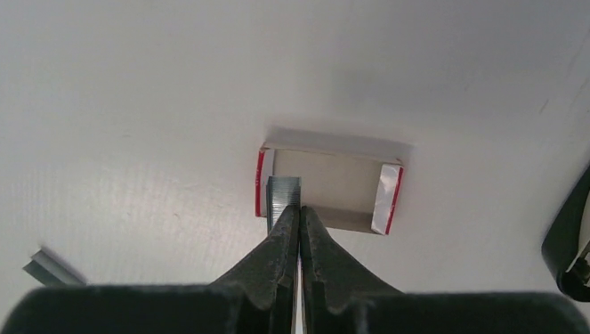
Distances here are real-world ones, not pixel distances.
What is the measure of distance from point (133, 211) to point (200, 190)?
44mm

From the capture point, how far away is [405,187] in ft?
0.619

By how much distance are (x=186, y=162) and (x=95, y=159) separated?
0.051 m

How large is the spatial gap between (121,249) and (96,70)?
10.3 centimetres

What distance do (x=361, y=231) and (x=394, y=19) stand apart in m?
0.101

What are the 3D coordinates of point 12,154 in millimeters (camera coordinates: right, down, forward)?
(-157, -7, 213)

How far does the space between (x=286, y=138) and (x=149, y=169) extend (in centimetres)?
7.7

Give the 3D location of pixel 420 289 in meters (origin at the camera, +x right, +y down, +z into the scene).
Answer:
(0.069, 0.067, 0.208)

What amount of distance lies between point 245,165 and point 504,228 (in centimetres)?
13.5

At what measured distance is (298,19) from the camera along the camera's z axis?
16.8 cm

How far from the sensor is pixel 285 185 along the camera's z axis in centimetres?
16.3

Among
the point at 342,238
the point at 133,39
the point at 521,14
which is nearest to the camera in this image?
the point at 521,14

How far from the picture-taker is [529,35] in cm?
15.7

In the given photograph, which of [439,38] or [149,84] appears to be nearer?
[439,38]

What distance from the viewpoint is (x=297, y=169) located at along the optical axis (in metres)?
0.192

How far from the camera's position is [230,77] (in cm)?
18.1

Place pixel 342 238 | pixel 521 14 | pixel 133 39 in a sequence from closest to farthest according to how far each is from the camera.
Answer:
1. pixel 521 14
2. pixel 133 39
3. pixel 342 238

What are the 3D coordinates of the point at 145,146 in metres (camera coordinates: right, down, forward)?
(-0.078, -0.011, 0.200)

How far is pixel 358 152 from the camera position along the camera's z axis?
186 millimetres

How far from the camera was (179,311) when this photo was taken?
1.29 inches

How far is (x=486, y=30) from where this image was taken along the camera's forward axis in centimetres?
15.9
